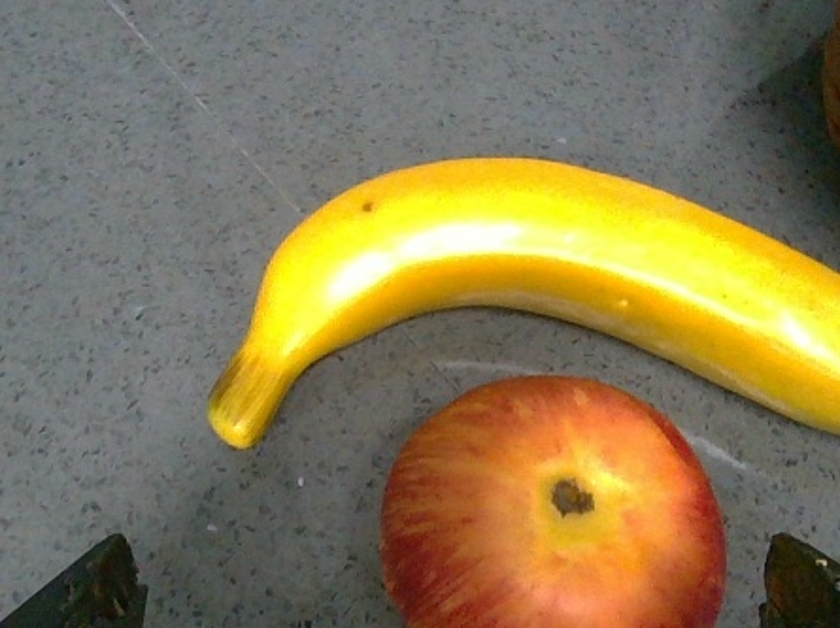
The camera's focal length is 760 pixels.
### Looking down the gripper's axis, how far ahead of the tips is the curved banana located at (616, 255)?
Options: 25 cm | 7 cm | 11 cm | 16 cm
11 cm

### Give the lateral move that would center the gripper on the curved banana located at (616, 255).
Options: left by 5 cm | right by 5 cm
right by 5 cm

